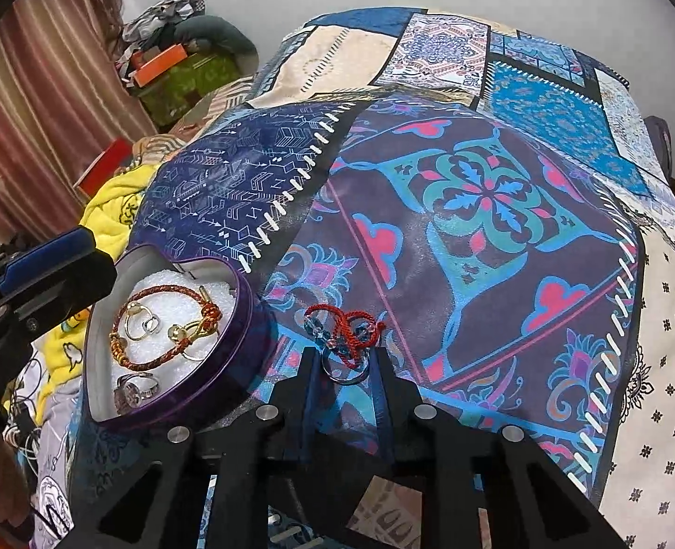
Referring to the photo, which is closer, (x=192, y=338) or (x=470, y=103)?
(x=192, y=338)

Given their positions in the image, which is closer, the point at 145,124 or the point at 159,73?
the point at 159,73

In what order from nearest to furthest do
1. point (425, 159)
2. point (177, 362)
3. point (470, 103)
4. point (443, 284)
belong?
point (177, 362)
point (443, 284)
point (425, 159)
point (470, 103)

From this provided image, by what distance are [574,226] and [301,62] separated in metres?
0.49

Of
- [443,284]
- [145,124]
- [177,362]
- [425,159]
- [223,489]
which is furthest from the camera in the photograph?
[145,124]

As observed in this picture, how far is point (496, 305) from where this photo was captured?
11.3 centimetres

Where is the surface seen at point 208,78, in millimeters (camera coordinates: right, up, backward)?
(-677, 1043, -1157)

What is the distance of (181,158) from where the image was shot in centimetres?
23.0

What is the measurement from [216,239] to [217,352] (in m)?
0.09

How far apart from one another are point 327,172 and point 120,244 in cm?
37.4

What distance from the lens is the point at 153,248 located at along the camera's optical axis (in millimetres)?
138

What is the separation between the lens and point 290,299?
14.1cm

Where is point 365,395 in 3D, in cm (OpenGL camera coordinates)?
(1.2, -5.1, -11.4)

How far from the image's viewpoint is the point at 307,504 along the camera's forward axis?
0.09 meters

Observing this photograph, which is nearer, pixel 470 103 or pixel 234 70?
pixel 470 103

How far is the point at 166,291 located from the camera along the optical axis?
131mm

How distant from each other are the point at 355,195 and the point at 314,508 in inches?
5.98

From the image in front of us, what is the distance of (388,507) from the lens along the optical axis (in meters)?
0.08

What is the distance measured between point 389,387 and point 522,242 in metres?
0.09

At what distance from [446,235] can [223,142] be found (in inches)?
7.85

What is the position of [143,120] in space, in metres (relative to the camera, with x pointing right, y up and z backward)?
(-1.145, 0.921, -1.244)

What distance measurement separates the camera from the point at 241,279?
121mm

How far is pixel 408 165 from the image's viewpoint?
148mm
